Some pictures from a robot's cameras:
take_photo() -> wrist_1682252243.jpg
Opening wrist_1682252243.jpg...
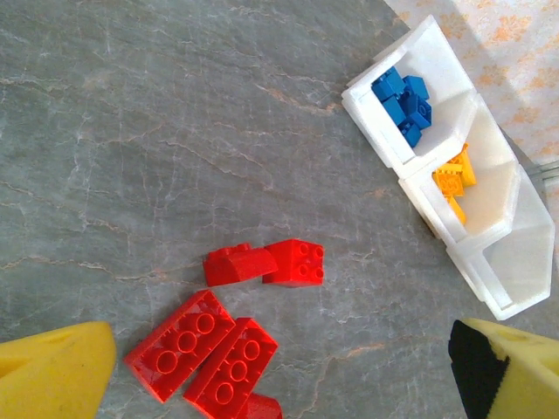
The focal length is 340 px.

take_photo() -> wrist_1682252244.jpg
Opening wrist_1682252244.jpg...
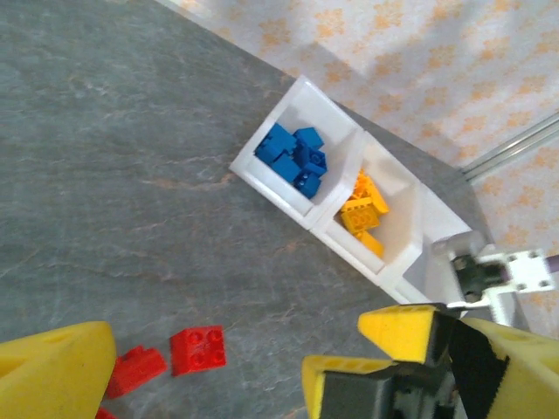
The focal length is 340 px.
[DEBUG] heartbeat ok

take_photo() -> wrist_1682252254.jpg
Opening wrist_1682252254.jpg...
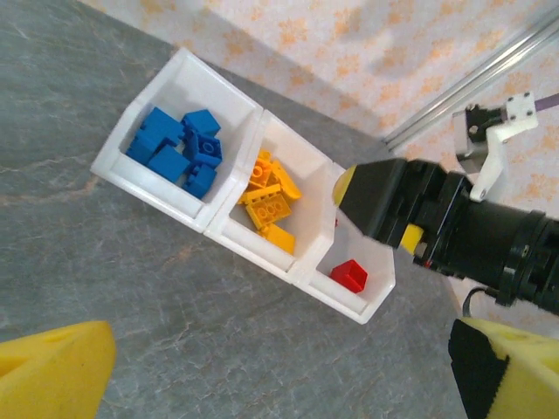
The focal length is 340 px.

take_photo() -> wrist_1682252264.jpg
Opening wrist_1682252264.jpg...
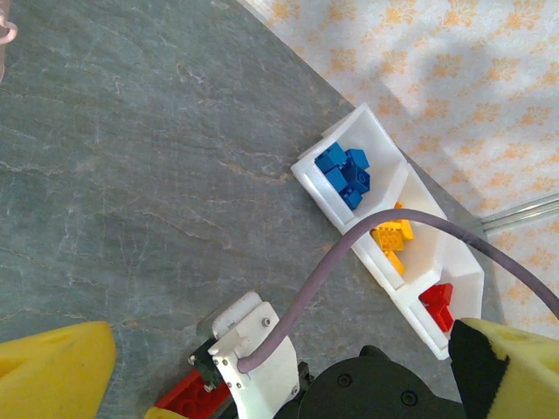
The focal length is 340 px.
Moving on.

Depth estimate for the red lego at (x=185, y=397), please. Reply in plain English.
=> That's 269mm.
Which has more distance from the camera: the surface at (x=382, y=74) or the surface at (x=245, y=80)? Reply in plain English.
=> I think the surface at (x=382, y=74).
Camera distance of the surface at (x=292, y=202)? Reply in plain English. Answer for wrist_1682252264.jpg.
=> Maybe 460mm.
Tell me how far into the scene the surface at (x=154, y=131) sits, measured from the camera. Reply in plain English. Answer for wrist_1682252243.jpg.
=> Looks like 257mm.
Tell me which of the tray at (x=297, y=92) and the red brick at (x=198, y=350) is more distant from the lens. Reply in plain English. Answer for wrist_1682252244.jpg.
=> the tray
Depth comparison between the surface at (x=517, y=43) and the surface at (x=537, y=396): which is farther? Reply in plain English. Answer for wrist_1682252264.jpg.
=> Farther: the surface at (x=517, y=43)
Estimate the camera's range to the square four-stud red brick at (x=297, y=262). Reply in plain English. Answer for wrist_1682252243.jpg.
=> It's 258mm away.
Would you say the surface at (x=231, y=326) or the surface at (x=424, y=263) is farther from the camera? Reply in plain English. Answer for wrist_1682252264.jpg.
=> The surface at (x=424, y=263) is more distant.
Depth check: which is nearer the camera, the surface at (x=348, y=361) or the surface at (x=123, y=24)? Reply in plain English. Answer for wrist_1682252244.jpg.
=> That's the surface at (x=348, y=361).
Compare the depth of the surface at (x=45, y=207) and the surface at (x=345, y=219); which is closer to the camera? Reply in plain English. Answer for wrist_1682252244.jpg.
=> The surface at (x=45, y=207), by the look of it.
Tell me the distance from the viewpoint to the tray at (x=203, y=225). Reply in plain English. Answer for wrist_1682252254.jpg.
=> The depth is 348mm.
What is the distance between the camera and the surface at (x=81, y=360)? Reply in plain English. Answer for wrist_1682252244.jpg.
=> Looks like 84mm.
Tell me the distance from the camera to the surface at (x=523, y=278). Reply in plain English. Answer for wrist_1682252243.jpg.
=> 463mm from the camera.
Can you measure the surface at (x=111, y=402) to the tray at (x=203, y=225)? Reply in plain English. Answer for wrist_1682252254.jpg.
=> About 167mm, straight-line.
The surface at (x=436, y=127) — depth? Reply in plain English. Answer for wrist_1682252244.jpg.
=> I'd say 779mm.
